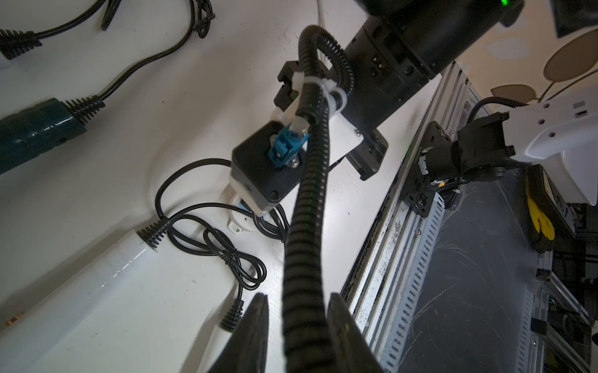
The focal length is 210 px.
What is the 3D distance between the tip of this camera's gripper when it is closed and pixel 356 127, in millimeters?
132

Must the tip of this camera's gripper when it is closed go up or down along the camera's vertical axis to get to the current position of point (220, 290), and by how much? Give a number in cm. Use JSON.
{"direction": "down", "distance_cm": 6.6}

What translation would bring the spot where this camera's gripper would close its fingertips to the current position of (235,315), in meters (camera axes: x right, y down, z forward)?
(-0.069, 0.085, 0.139)

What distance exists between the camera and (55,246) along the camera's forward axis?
7.70 inches

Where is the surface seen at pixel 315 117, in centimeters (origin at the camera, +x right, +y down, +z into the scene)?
(0.8, -2.8, 8.9)

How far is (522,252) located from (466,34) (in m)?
0.689

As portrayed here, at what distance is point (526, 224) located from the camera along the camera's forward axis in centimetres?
57.1

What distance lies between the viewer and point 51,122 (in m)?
0.186

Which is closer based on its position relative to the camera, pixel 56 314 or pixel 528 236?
pixel 56 314

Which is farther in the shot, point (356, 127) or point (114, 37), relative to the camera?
point (114, 37)

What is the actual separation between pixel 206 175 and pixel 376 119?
7.95 inches

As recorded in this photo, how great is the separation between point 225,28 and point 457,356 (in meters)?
0.657

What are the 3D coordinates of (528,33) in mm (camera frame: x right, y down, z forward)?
(496, -307, 446)

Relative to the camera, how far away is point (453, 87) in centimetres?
52.4

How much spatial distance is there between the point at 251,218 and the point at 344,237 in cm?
15.4

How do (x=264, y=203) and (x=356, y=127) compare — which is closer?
(x=264, y=203)

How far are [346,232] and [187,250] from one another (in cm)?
22.7

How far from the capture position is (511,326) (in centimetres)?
47.6

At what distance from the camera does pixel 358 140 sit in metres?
0.159

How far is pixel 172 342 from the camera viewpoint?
0.733ft

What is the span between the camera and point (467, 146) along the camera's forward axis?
0.345m

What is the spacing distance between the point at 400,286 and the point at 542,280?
0.532 m

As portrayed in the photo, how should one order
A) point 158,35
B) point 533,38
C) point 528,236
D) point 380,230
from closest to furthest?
1. point 158,35
2. point 380,230
3. point 533,38
4. point 528,236

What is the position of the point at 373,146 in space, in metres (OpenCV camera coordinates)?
(0.065, -0.032, 0.178)

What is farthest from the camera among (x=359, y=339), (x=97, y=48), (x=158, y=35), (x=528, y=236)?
(x=528, y=236)

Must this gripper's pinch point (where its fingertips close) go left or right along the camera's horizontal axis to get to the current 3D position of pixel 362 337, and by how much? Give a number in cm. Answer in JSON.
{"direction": "right", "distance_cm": 2.1}

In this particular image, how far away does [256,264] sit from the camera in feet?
0.864
